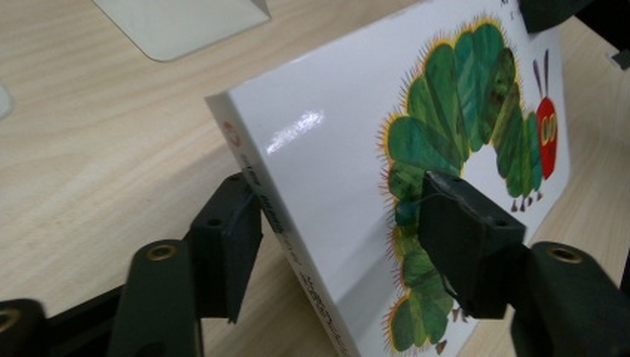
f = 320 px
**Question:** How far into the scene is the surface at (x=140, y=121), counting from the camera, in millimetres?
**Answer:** 153 millimetres.

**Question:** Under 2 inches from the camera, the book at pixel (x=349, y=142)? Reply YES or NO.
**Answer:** NO.

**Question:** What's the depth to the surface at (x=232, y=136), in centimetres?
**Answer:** 7.3 centimetres.

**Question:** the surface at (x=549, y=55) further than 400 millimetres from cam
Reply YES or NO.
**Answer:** NO.

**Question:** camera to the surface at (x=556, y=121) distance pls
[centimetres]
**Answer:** 17.4 centimetres.

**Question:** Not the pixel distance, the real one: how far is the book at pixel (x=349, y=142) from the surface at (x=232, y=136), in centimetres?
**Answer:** 2.9 centimetres.

